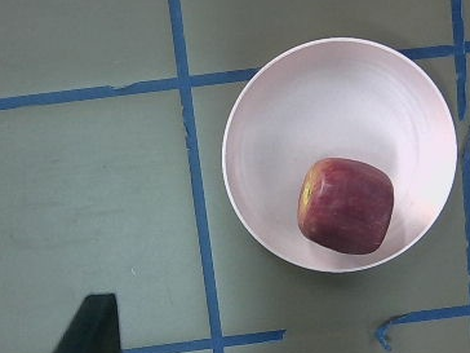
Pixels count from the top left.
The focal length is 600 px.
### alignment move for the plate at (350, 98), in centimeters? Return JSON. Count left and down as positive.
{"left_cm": -6.1, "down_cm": -1.6}

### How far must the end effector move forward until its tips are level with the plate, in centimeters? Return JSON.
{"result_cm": 36.8}

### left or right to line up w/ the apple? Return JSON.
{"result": "right"}

